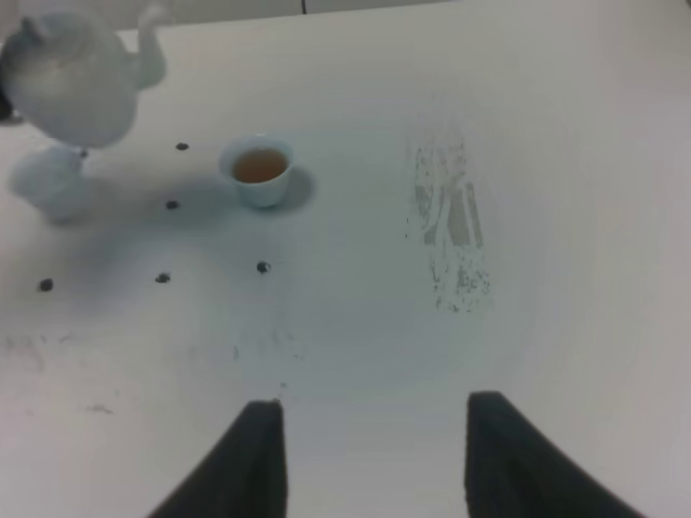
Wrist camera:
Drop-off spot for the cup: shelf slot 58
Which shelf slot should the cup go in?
Slot 58
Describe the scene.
A pale, worn tabletop has dark spots and a scraped patch on it. Near the upper left, a blurry white teapot is tilted above a pale cup, and another white cup nearby holds brown liquid. Two dark gripper fingers show at the bottom edge.
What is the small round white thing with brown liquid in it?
A cup, likely of tea
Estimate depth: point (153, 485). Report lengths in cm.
around 37.0 centimetres
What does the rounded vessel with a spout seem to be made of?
It looks like it's made of white glazed ceramic.
